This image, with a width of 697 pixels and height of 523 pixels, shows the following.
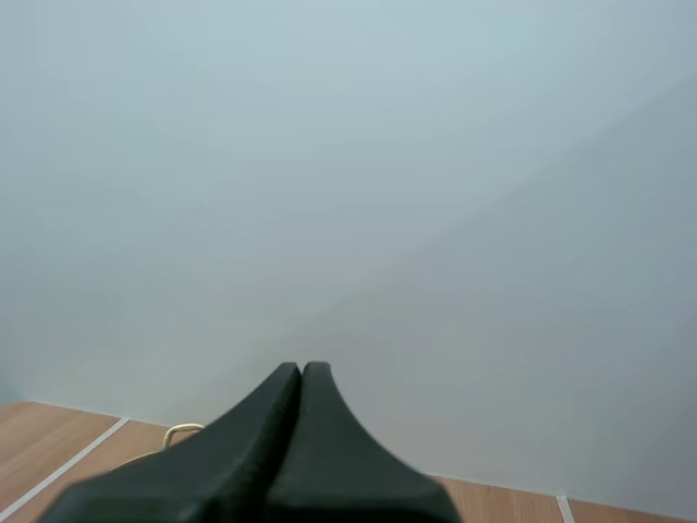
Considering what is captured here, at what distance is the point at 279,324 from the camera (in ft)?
1.829

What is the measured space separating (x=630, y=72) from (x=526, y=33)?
104mm

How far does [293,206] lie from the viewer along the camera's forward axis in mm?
511

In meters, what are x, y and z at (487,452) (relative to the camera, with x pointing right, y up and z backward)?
(0.172, -0.237, -0.532)

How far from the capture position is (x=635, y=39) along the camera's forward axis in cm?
39.2

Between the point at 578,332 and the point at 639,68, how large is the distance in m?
0.274

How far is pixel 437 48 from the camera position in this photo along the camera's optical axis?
436 millimetres

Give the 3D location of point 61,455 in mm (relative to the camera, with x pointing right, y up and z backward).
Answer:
(-384, -252, -554)

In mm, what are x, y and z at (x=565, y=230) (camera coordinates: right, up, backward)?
(229, 38, -449)

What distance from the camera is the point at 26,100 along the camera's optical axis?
21.43 inches

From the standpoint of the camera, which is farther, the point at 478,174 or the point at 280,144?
the point at 280,144

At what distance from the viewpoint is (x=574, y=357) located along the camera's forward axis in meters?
0.480

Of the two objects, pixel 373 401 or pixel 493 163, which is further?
pixel 373 401

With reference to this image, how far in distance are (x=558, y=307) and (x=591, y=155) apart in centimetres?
16.6

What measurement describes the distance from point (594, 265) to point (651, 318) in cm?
8.6

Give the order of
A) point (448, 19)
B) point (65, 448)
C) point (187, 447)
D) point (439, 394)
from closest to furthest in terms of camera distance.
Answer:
point (187, 447)
point (448, 19)
point (439, 394)
point (65, 448)

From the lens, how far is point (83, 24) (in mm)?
497

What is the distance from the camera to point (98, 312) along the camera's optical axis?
62.3 centimetres

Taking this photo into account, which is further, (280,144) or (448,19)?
(280,144)

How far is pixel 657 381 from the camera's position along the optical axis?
0.466 metres

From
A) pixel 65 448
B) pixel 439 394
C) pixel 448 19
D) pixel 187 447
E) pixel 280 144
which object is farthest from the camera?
pixel 65 448

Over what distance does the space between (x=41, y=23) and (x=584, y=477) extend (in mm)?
859

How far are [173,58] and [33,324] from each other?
47.7cm
